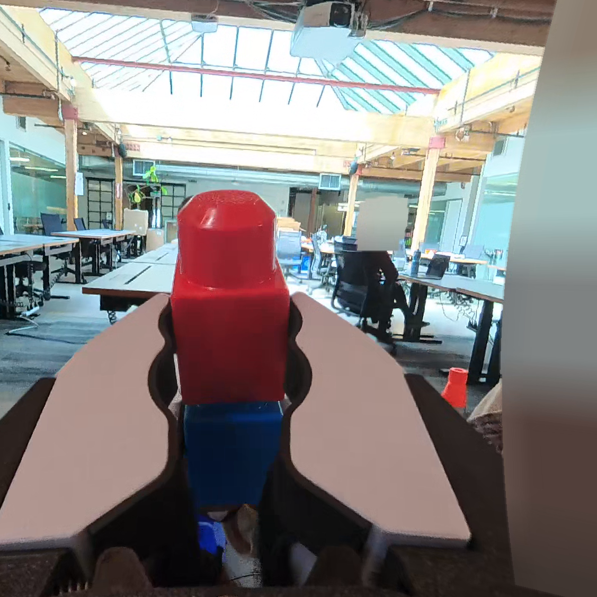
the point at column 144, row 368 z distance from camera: 3.5 inches
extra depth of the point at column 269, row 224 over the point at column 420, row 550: 1.7 inches
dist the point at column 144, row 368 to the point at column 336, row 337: 1.8 inches
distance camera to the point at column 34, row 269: 178.3 inches
